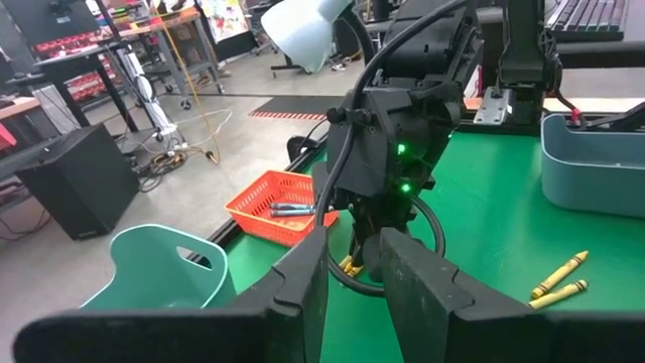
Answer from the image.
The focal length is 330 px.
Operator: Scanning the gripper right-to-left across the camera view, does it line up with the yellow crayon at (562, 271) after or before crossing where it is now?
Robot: before
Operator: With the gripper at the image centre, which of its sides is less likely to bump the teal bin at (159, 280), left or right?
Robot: right
